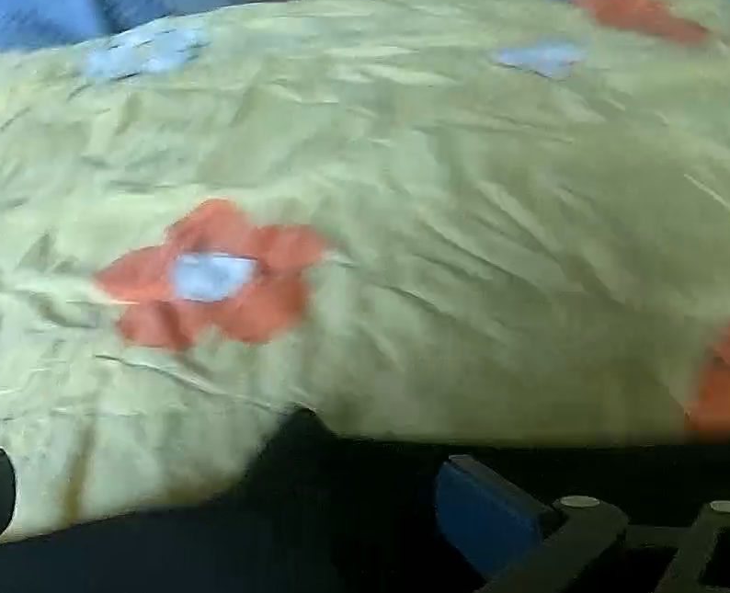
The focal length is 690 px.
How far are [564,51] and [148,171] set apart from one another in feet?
0.916

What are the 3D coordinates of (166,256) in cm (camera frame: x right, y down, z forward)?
(-8.1, -1.6, 27.3)

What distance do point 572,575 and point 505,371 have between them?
143 mm

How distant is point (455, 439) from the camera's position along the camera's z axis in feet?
0.655

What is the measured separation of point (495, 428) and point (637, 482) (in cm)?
4.7

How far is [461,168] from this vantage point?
12.39 inches

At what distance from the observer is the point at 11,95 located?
441 millimetres

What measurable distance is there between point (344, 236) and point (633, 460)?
147mm

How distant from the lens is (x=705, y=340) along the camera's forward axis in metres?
0.223

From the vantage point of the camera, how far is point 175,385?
219 mm

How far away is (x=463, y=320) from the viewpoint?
0.238 metres

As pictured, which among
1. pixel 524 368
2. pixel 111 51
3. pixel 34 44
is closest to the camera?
pixel 524 368

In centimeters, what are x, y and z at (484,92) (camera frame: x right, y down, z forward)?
(7.1, -11.6, 37.9)

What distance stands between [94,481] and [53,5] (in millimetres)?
776

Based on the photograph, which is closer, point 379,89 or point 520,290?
point 520,290

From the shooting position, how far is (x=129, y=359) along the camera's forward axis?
0.229 meters

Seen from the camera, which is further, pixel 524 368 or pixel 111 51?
pixel 111 51

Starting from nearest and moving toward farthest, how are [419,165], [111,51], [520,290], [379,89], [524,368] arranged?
[524,368] → [520,290] → [419,165] → [379,89] → [111,51]

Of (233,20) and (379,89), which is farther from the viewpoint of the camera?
(233,20)

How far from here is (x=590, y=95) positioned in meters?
0.372

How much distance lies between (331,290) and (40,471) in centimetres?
12.1

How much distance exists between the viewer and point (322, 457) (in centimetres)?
17.8

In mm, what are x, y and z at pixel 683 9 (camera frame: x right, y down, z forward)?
(277, -233, 492)
